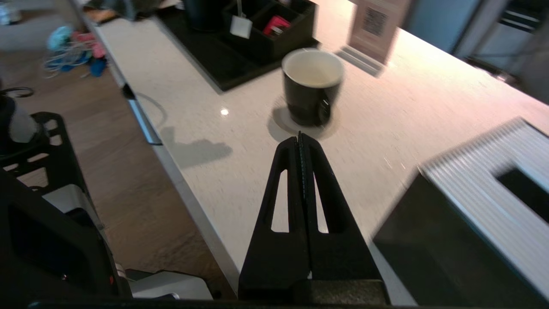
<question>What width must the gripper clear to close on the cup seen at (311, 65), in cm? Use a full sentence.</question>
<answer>The width across the cup seen at (311, 65) works out to 8.0cm.</answer>
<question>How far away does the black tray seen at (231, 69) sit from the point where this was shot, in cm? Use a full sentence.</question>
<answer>The camera is separated from the black tray seen at (231, 69) by 56.0cm.</answer>
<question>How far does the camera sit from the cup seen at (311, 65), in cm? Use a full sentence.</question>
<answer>In this image, the depth of the cup seen at (311, 65) is roughly 43.6cm.</answer>
